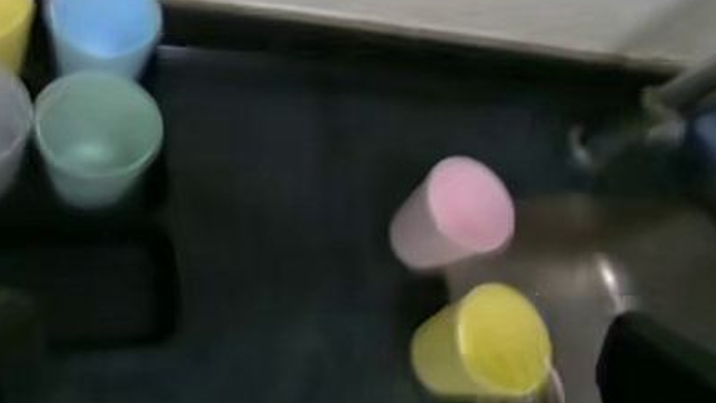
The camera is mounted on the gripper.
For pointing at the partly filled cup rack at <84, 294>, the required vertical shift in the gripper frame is down.
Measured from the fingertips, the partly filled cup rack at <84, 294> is 14 in away.
